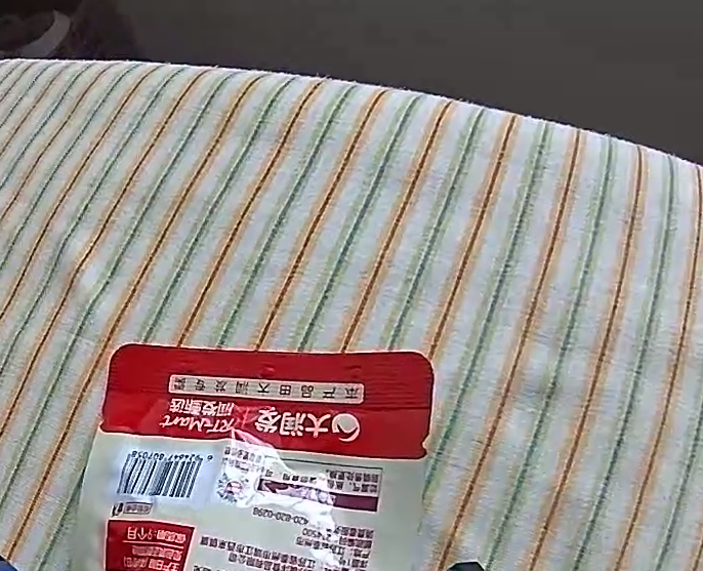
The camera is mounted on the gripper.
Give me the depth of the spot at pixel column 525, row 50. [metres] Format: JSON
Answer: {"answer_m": 0.625}
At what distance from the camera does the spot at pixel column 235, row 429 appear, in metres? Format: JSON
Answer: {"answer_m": 0.128}
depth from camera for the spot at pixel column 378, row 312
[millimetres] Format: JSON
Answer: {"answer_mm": 150}
